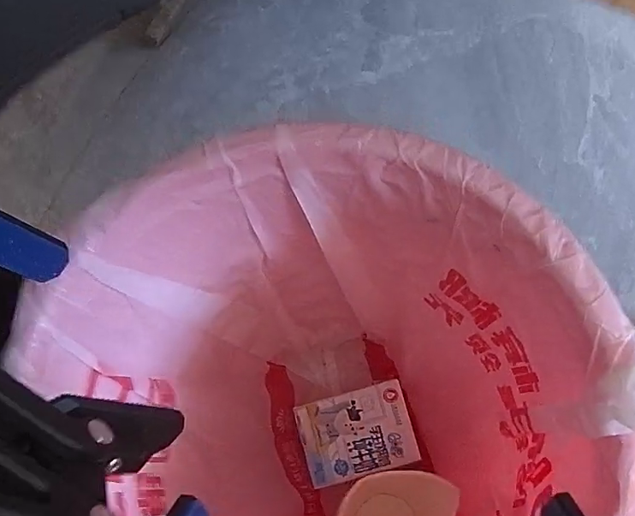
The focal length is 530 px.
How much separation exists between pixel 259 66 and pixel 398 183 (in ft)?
1.409

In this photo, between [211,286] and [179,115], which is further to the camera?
[179,115]

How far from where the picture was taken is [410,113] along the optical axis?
513 millimetres

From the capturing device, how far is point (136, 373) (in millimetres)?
261

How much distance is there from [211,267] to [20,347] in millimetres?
103

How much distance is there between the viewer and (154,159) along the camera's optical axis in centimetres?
55.9

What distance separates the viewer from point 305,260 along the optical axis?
27.7 cm

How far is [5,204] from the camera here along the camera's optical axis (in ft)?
1.957

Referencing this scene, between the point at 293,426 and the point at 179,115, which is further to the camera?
the point at 179,115

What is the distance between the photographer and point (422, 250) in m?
0.241

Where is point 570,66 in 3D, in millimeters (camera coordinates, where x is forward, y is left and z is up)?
(504, -265, 223)

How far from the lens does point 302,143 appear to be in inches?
7.81

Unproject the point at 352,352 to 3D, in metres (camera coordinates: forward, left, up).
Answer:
(0.424, -0.028, -0.077)

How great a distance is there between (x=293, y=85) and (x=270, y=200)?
363 mm

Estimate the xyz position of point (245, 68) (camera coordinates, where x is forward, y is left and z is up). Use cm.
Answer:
(57.7, 8.5, 22.1)

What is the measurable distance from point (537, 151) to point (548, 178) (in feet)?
0.103

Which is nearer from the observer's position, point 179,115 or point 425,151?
point 425,151

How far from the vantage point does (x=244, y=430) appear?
1.167 ft

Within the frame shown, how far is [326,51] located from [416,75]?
0.347 ft

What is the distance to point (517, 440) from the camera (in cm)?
25.3

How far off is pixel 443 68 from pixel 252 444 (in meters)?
0.416

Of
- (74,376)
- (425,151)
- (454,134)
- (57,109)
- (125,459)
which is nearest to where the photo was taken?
(125,459)

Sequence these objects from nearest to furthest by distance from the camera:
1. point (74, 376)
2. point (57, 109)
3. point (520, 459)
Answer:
point (74, 376) < point (520, 459) < point (57, 109)
